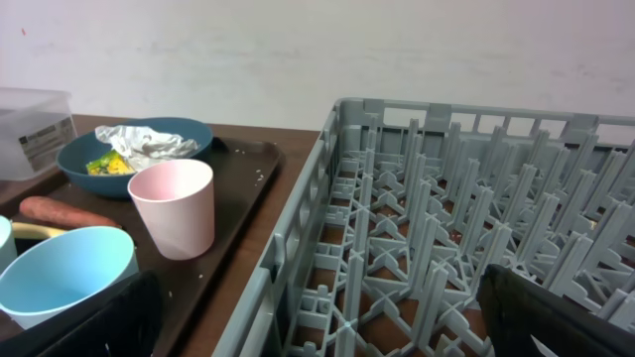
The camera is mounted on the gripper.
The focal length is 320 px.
In the image, the sideways direction away from the carrot for the gripper is right.
The move from the carrot at pixel <41, 208> to the pink cup at pixel <171, 188> in camera left/right, up/down and forward/back is 16.0 cm right, 2.4 cm up and 2.5 cm back.
